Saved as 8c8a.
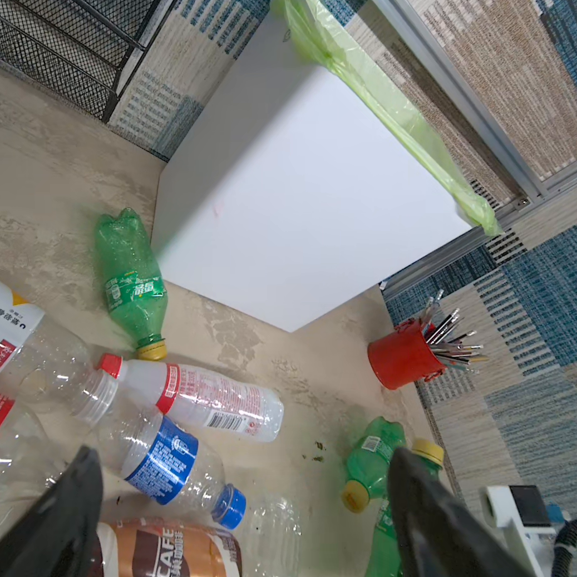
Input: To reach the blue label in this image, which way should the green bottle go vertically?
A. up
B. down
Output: B
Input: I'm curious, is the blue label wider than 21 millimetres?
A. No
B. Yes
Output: B
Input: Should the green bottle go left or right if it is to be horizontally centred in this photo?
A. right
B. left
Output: A
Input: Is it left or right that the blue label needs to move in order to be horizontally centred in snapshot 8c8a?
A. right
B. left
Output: A
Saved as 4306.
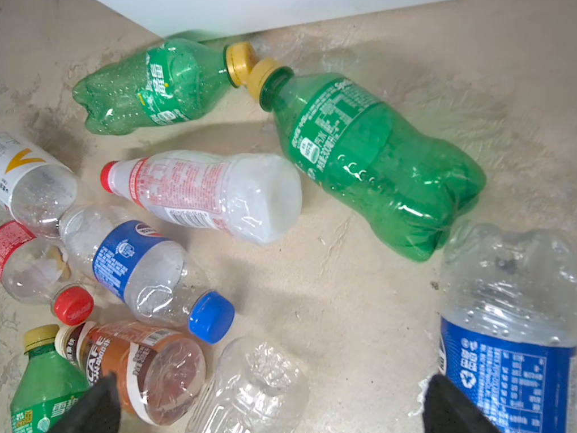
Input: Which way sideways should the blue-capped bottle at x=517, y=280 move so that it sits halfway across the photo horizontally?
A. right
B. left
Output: B
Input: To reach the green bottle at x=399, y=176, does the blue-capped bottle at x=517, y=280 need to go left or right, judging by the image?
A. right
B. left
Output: B
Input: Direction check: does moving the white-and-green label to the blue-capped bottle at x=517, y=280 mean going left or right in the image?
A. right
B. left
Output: A
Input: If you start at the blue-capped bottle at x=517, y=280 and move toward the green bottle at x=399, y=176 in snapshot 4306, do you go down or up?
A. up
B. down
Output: A
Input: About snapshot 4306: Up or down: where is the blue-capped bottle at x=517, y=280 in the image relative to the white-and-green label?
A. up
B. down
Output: B
